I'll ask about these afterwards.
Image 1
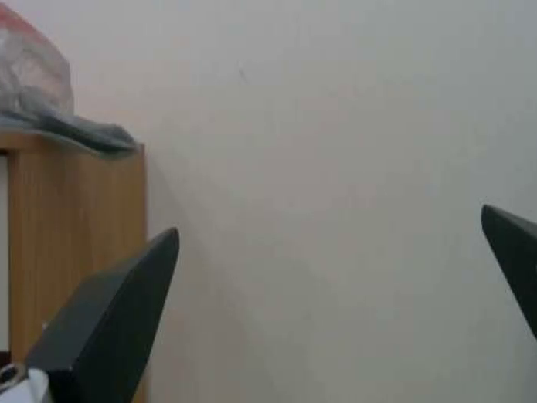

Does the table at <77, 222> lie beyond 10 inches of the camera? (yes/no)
yes
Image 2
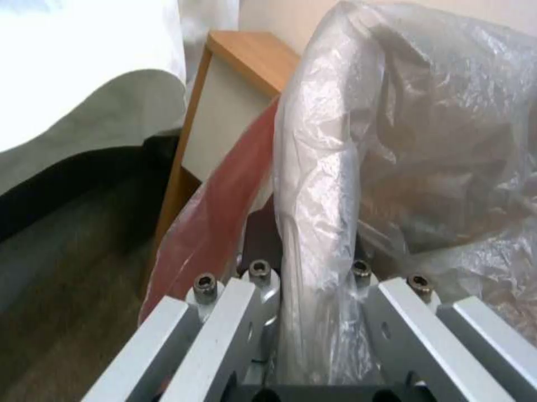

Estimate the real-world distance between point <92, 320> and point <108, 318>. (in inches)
That's roughly 1.0 inches.
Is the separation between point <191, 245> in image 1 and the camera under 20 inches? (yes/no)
no
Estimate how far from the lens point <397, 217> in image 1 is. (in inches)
Around 26.6 inches.
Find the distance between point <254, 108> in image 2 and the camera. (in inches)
The depth is 14.8 inches.
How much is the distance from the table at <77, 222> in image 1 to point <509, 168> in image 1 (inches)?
Around 27.5 inches, point to point.
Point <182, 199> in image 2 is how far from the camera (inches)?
Point <182, 199> in image 2 sits about 19.4 inches away.
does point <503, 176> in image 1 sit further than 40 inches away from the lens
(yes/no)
no
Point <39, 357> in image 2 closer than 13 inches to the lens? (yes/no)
no
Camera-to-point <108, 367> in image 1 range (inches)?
Depth: 3.6 inches.
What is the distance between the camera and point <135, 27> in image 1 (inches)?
I'd say 27.7 inches.
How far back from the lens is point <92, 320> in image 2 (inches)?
Somewhere near 19.5 inches.
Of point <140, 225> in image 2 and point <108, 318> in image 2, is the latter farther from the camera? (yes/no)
no
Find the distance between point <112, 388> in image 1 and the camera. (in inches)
About 3.7 inches.
